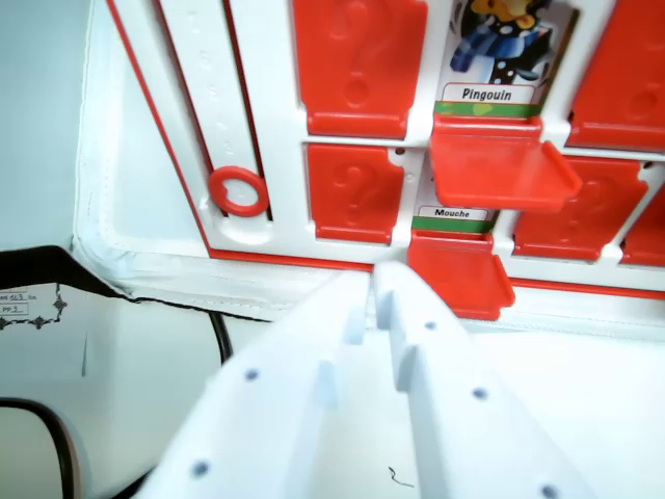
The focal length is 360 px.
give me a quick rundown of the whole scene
A white game board with red flaps fills the top of the view, and two of its flaps are open to show picture cards. A red ring sits on the left part of the board, and the white gripper fingers reach in from the bottom. Dark cable-like loops and a bit of printed paper are at the left edge.

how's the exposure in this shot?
Very bright, with washed-out whites

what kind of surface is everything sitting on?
Everything is on a plain white surface with a few dark marks on it.

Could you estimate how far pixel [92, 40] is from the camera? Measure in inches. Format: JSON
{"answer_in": 6.1}

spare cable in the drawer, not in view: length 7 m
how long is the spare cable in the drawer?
The spare cable in the drawer is 7 m long.

